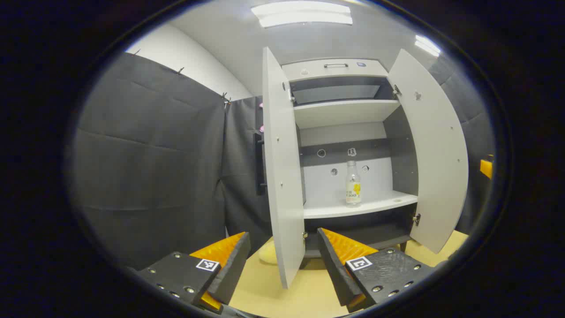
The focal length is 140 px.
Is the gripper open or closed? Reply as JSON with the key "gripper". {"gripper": "open"}
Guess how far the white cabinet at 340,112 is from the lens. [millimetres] 582mm
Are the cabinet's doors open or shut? Both of the cabinet's doors are open.
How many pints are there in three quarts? There are six pints in three quarts.
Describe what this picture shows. A two-fingered gripper with orange pads faces a white cabinet that has a clear bottle with a yellow-and-white label on its shelf, with dark curtains hanging to the left.
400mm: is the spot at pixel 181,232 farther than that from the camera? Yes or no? yes
